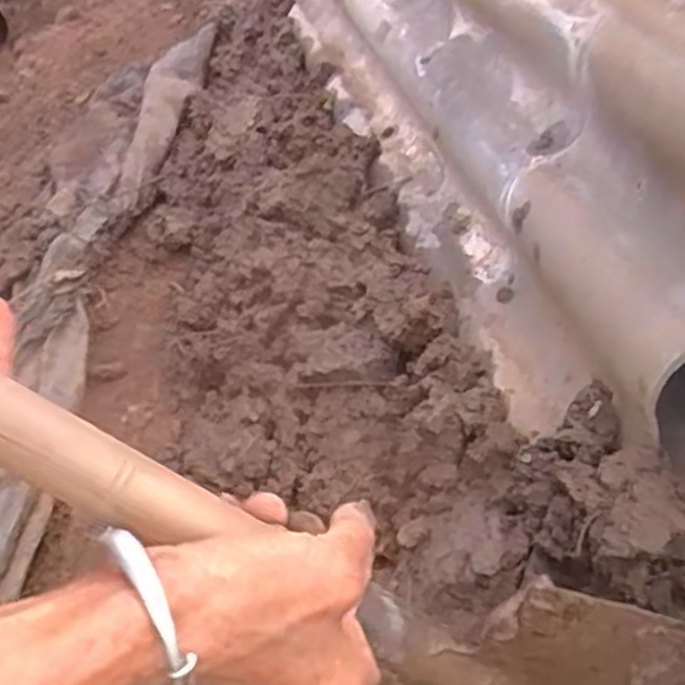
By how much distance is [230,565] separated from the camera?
0.274 metres

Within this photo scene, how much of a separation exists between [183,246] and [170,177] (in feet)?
0.551

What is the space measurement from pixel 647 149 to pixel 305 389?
1.148ft

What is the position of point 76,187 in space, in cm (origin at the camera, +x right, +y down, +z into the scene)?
(-41.2, -24.3, 125.2)

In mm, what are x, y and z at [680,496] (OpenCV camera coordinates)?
(195, 89, 438)

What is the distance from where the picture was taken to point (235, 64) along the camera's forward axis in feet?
4.478

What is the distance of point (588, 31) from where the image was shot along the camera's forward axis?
59.8 cm

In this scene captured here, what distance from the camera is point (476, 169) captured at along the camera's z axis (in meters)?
0.731

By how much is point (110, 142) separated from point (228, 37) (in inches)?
11.24

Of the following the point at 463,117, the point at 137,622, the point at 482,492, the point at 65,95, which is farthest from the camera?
the point at 65,95

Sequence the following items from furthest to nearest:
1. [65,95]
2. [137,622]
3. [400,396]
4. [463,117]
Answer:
1. [65,95]
2. [463,117]
3. [400,396]
4. [137,622]

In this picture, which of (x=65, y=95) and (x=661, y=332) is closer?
(x=661, y=332)

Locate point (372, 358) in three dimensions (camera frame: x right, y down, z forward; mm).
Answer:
(26, 14, 682)

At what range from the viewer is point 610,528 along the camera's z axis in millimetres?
419

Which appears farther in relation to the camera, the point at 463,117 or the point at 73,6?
the point at 73,6

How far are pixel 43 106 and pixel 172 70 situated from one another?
50.5 cm

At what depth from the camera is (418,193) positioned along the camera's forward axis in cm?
84.8

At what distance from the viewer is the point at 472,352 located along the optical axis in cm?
63.7

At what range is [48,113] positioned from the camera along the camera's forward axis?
5.525 ft

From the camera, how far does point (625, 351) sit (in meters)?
0.494

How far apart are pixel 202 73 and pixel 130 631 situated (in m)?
1.307

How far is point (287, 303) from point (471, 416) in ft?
0.841

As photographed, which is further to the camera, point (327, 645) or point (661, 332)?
point (661, 332)
